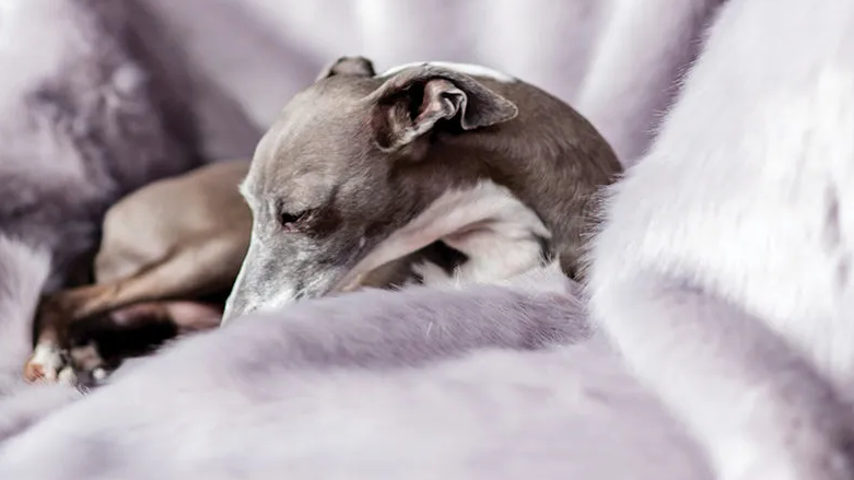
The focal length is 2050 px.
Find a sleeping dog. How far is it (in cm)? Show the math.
Position in the image: (348, 206)
Edges: (41, 308), (599, 136)
Span in pixels = √((599 - 41)² + (308 - 136)²) = 584 px
True span ≈ 38.5 cm
Distance from the camera = focal length × true span / span in pixels = 2050 × 38.5 / 584 = 135.1 cm
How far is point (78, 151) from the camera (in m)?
1.44
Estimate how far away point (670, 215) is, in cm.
113.2
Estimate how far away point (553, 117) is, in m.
1.35
